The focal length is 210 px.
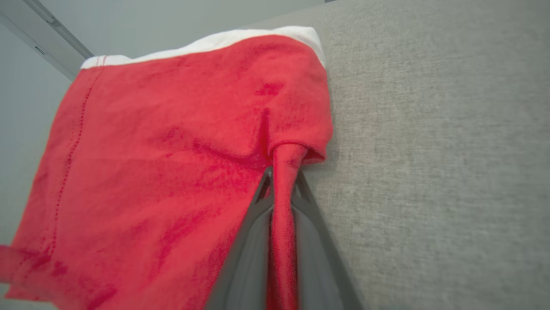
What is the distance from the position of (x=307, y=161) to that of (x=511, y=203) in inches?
3.00

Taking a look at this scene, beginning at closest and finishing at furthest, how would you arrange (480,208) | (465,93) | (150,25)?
(480,208) < (465,93) < (150,25)

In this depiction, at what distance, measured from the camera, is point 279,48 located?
12.6 centimetres

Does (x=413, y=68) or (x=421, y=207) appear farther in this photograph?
(x=413, y=68)

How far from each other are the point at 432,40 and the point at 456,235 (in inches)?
4.69

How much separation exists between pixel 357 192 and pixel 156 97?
0.13 m

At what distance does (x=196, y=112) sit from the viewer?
0.412 feet

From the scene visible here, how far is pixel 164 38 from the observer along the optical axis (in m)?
0.66

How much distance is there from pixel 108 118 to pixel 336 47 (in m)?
0.17

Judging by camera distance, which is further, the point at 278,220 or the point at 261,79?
the point at 261,79

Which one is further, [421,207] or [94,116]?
[94,116]

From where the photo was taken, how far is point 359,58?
0.463 feet

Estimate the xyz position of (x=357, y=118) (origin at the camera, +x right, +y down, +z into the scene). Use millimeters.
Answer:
(45, -19, 113)

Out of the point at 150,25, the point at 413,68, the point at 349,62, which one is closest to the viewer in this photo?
the point at 413,68

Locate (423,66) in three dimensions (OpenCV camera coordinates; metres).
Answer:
(0.085, -0.050, 0.119)

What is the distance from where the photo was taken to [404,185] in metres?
0.09

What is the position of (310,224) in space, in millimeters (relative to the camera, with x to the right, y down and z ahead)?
(12, 23, 69)

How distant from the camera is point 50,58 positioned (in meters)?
0.71

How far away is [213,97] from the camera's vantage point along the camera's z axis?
12.9 centimetres

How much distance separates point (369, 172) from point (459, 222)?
0.04 meters

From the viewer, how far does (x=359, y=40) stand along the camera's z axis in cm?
15.3

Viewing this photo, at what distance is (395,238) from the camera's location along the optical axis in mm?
79

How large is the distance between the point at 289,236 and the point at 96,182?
0.397ft
